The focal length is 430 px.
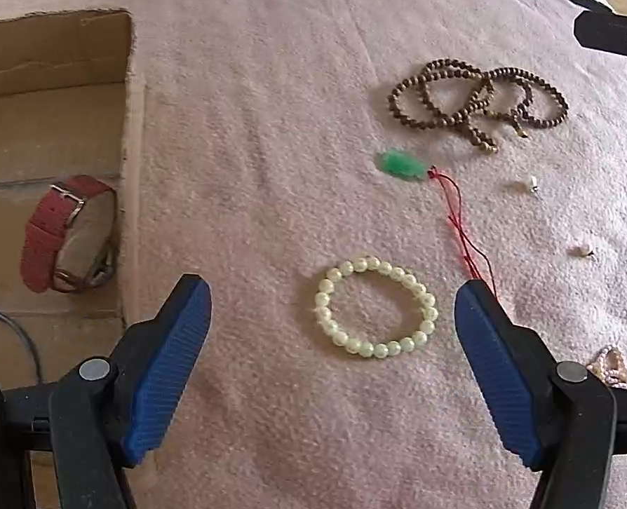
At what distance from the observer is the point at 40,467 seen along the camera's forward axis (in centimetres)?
16.4

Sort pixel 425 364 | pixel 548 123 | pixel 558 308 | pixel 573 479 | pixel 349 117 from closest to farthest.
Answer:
pixel 573 479 → pixel 425 364 → pixel 558 308 → pixel 349 117 → pixel 548 123

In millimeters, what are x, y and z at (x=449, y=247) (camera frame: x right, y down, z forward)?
(80, -3, 247)

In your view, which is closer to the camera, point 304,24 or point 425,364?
point 425,364

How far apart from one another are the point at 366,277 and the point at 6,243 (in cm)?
20.7

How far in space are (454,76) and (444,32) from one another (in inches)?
2.73

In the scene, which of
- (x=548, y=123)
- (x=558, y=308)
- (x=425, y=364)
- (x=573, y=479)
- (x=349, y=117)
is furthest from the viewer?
(x=548, y=123)

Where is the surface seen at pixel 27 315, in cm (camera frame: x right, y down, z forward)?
(-15.1, 4.0, 19.3)

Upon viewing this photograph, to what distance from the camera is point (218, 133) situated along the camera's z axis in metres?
0.256

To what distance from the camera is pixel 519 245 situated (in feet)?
0.833

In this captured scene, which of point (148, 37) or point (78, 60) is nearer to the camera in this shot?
point (78, 60)

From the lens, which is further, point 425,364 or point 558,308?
point 558,308

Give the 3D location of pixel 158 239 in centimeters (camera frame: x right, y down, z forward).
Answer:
(-8.4, -0.6, 22.6)

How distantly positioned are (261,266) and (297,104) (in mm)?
114

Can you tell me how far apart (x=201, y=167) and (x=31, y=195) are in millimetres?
108

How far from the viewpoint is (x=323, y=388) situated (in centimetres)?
20.9

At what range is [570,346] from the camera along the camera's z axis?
231mm

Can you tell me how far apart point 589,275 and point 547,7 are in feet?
1.077

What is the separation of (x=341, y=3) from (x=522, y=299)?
0.906 feet

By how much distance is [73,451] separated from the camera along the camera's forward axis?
0.193ft

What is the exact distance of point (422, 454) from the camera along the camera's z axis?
202mm

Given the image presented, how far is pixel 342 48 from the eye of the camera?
0.979 ft

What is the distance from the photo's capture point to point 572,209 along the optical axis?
26.9 centimetres
